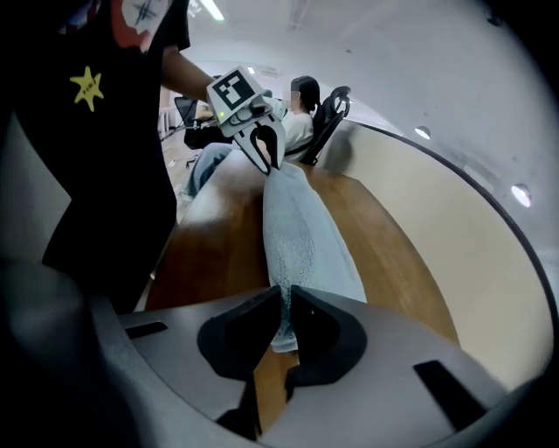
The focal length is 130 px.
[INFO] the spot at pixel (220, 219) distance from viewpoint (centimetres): 20.3
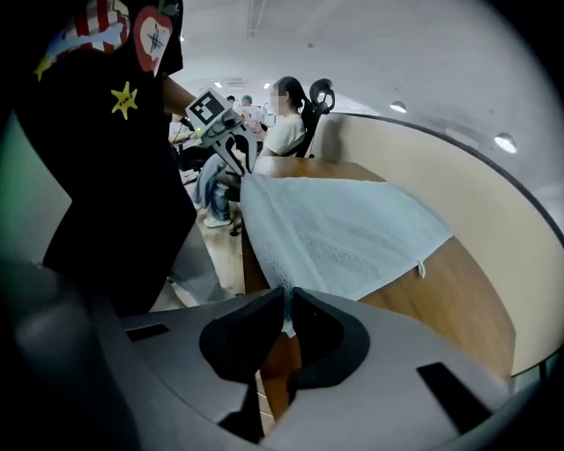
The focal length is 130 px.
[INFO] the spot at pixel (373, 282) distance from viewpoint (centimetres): 14.3
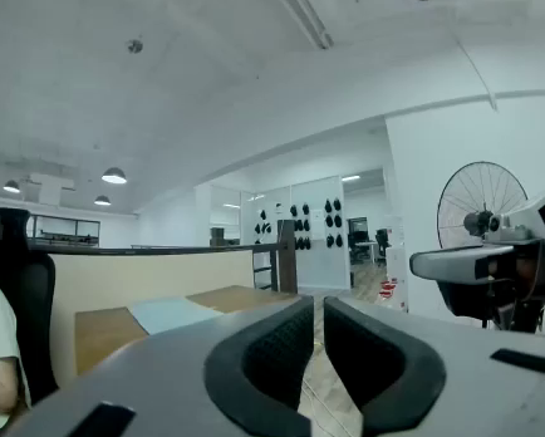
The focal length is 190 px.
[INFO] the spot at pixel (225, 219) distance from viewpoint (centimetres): 428.1
